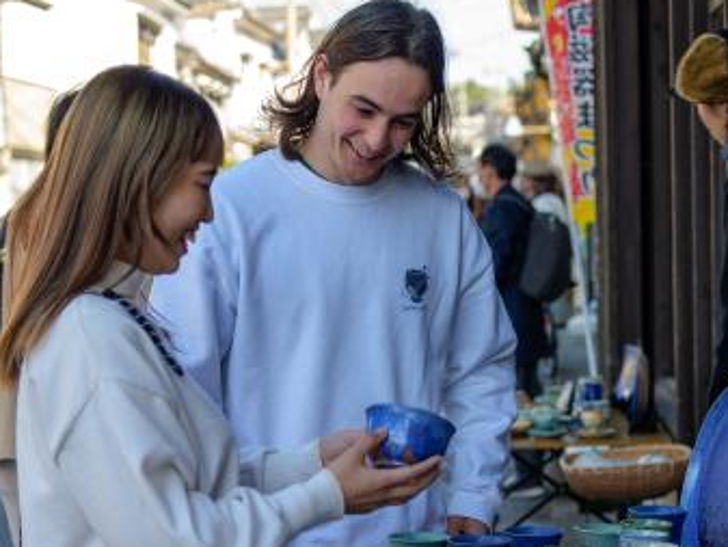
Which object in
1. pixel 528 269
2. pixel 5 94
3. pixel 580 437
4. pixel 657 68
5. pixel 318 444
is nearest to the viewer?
pixel 318 444

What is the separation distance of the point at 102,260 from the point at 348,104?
3.25 ft

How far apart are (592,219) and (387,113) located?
6.78 meters

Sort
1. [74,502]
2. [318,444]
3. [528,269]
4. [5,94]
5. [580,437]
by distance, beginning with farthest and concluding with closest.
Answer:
[5,94] → [528,269] → [580,437] → [318,444] → [74,502]

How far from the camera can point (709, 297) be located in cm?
621

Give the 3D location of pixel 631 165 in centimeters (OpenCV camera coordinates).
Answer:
(161, -65, 918)

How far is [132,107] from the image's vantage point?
2.37 metres

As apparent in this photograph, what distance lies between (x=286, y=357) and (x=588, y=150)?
686 cm

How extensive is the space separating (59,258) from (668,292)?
704 centimetres

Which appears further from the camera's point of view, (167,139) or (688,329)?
(688,329)

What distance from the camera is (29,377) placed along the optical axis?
2.31 meters

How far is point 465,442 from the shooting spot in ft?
11.2

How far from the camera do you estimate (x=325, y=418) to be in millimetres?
3185

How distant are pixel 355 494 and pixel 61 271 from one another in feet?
1.91

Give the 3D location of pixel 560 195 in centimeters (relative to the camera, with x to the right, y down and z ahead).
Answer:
(213, -84, 1652)

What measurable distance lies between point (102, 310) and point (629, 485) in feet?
12.6

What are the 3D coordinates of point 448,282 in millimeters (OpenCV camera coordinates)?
(188, 19, 3412)

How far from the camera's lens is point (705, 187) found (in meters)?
6.44

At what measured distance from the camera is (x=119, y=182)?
93.1 inches

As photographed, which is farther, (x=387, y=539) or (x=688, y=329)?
(x=688, y=329)

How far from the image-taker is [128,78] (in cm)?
241

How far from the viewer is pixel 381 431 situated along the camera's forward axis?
2583mm

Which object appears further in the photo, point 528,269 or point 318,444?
point 528,269
